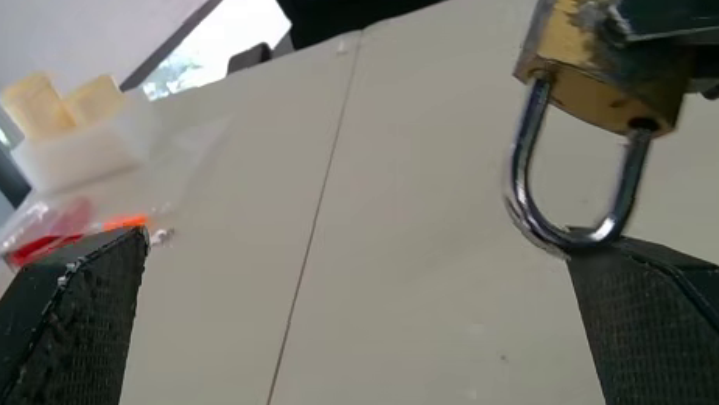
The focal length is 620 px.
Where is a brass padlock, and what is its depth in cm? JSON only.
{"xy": [627, 89], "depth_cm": 8.5}
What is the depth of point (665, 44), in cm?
8.5
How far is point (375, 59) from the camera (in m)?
0.59
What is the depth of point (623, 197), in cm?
9.0
